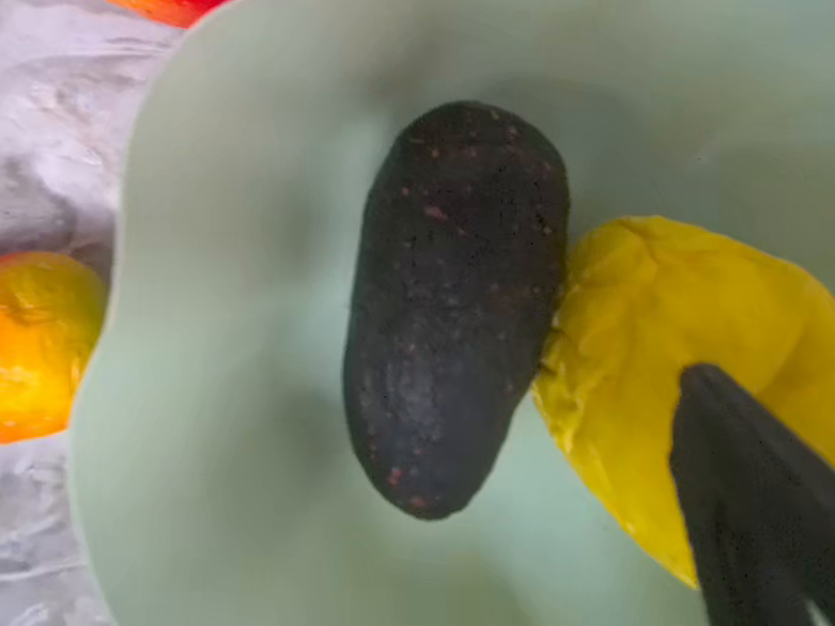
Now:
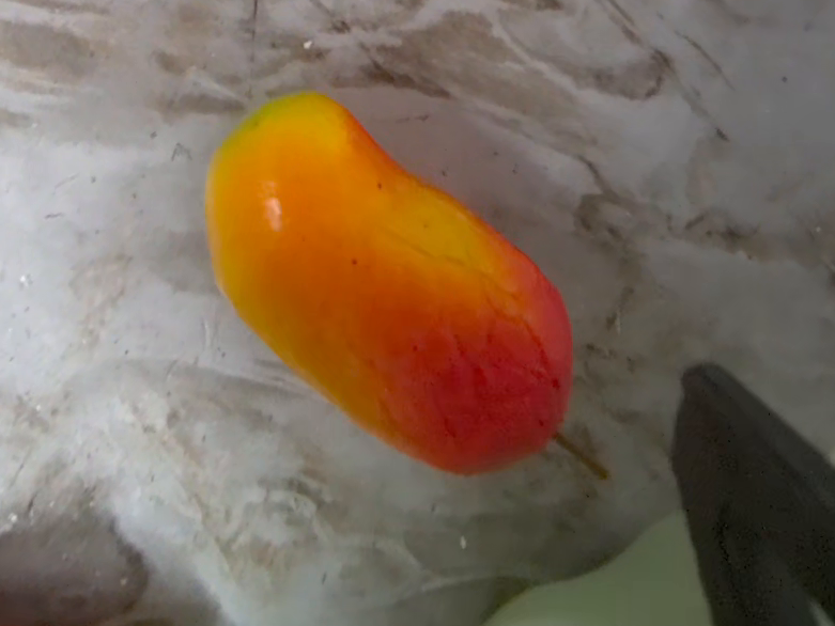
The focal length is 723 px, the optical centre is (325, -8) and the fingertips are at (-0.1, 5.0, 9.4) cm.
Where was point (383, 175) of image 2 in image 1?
out of view
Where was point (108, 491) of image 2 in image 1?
[30, 161]
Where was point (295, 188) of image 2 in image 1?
out of view
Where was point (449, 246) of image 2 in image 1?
out of view
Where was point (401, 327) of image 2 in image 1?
out of view
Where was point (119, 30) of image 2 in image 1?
out of view
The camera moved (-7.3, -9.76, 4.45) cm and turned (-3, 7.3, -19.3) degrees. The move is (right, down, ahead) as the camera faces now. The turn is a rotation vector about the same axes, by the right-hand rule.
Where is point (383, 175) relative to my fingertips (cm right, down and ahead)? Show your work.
Match in image 1: out of view, so can't triangulate
Depth by eye ≈ 12.3 cm
Right of the camera ≈ 1.0 cm
Down from the camera ≈ 2.9 cm
Offset = (right, down, depth) − fingertips = (1.0, 2.9, 12.3) − (-0.1, 5.0, 9.4) = (1.1, -2.1, 2.9) cm
If I closed now, would that point be between the fingertips? no
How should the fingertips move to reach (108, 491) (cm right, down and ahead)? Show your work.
Match in image 1: (30, 161)
Lens distortion: small
Without the rotation = (30, 161) rotated by (3, -7.3, 19.3) degrees = (-116, 3)
Shift in y = 3 − 491 = -488 px
Pixels from centre = 3 − (-8) = 11 px
Depth = (focal length × move down − pixels from centre × move ahead) / shift = (723 × (-9.76) − 11 × 4.45) / (-488) = (-7056.48 − 48.95) / (-488) = -7105.43 / (-488) = 14.6 cm
Right of the camera ≈ -4.4 cm
Down from the camera ≈ 9.5 cm
Offset = (right, down, depth) − fingertips = (-4.4, 9.5, 14.6) − (-0.1, 5.0, 9.4) = (-4.3, 4.5, 5.2) cm
If I closed now, would that point be between the fingertips? no
